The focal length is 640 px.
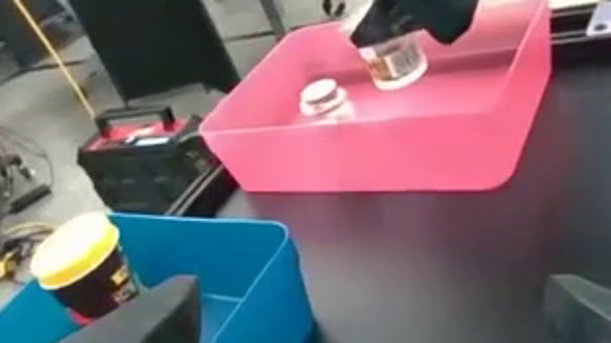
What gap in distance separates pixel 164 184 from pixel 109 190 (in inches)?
10.92

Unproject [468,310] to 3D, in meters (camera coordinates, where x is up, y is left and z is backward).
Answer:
(-0.078, -0.091, -0.353)

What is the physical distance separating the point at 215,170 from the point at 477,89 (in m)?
0.237

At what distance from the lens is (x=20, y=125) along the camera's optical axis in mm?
4068

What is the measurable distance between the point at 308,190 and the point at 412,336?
18.3 centimetres

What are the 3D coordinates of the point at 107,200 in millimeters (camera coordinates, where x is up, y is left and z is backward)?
(-103, 706, -2293)

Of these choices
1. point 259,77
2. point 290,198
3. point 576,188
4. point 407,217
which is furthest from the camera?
point 259,77

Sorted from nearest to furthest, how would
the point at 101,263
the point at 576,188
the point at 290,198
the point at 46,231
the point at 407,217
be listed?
the point at 101,263 → the point at 576,188 → the point at 407,217 → the point at 290,198 → the point at 46,231

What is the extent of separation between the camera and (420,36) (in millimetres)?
569

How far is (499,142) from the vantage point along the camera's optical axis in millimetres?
410

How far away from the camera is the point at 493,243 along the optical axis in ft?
1.274

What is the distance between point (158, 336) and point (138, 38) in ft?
10.491

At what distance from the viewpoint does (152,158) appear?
2030 millimetres

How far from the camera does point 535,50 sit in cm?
46.9

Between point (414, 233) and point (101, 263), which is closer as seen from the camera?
point (101, 263)

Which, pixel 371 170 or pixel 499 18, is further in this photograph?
pixel 499 18

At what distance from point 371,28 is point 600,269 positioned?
20.8cm

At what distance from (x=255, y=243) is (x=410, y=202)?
126 mm

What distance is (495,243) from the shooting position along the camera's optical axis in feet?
1.272

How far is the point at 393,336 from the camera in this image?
0.359 metres

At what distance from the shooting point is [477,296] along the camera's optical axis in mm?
359

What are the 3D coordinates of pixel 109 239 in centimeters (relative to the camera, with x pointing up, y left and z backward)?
(-3.7, 10.7, -35.1)

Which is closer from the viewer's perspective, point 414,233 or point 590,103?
point 414,233
